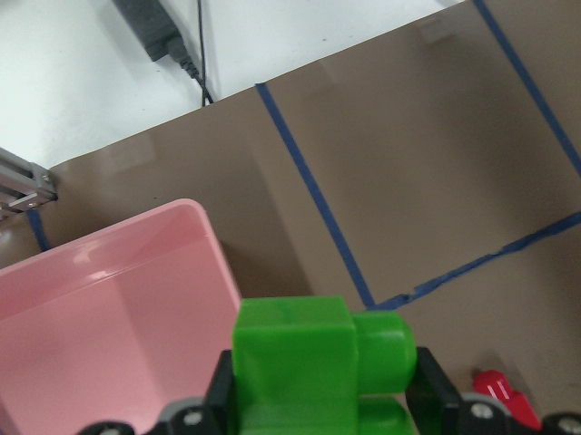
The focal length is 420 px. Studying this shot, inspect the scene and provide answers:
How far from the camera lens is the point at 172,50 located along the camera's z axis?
1.548 feet

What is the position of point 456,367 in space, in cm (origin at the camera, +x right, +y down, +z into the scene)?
(14.0, 12.9, 36.1)

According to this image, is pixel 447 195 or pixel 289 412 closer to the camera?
pixel 289 412

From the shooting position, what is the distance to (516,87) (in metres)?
0.410

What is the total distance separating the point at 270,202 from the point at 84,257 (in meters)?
0.160

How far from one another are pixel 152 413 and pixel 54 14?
18.35 inches

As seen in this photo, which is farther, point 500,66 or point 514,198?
point 500,66

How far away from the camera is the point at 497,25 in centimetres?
42.2

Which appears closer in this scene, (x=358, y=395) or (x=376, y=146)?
(x=358, y=395)

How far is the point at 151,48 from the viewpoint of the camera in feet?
1.547

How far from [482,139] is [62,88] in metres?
0.460

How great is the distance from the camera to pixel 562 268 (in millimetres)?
377

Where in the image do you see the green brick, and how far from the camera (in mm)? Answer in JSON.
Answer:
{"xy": [309, 363], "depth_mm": 127}

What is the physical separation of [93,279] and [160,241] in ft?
0.260

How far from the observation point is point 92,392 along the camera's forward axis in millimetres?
352

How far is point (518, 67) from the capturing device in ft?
1.358

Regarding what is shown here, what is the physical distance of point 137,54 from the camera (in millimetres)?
494

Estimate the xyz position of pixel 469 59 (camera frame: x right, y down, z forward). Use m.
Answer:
(0.175, -0.156, 0.415)
